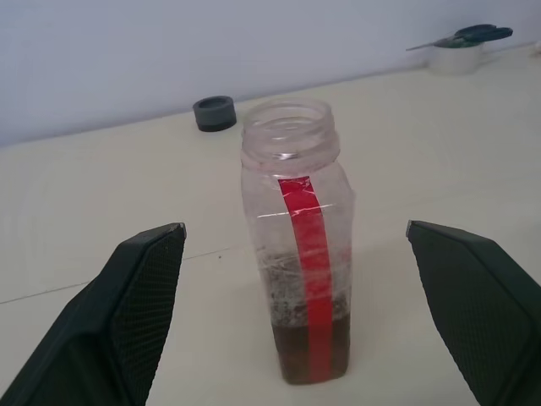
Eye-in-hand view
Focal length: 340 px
Prompt: distance camera pixel <307, 276>
(in cm) Number only.
Response: 15.3

Prompt: what is distance between pixel <475, 256> and pixel <13, 299>
(in cm) Number only.
Response: 35.1

Prompt: Say the depth of pixel <475, 256>. (in cm) Number only.
Response: 7.1

Prompt: Pixel <13, 299> is how far from the camera, in cm? Number only.
Response: 28.7

Prompt: How far does the camera sit from pixel <314, 336>, in cm? Number only.
Response: 17.2

Prompt: How far is pixel <283, 329> from me, looking through this camera, in cm? Number only.
Response: 17.1

Prompt: Can you tell if pixel <427, 284> is more than 5 centimeters away from the camera? True or false?
Response: True.

